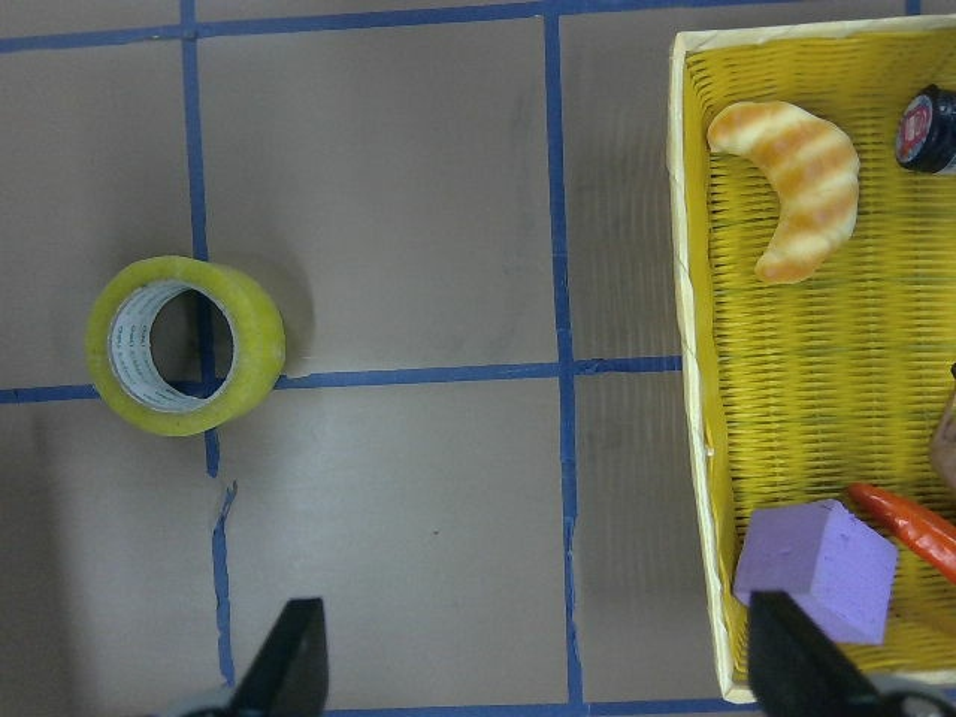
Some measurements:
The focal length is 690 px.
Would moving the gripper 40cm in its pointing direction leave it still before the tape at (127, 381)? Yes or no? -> no
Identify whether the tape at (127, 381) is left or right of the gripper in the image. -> Left, judging by the image.
